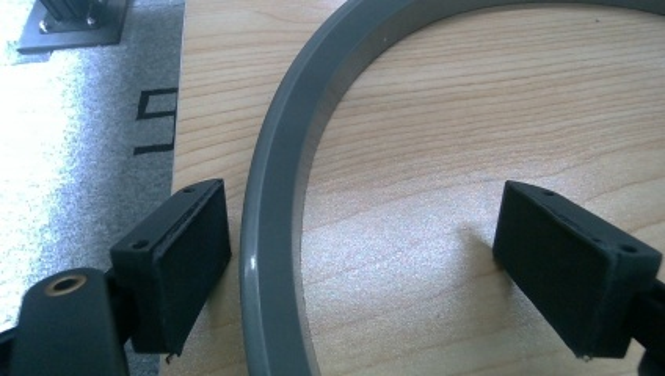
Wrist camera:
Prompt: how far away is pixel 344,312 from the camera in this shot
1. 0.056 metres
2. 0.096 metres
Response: 2

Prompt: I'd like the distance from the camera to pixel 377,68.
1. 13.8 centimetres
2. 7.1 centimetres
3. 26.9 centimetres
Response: 1

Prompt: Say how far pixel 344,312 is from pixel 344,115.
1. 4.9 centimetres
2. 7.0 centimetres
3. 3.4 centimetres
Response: 2

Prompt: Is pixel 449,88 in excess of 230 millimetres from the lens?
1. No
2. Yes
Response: 1

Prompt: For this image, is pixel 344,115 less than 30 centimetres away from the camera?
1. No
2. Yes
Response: 2

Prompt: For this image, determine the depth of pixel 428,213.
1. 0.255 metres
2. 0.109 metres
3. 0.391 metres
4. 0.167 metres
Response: 2

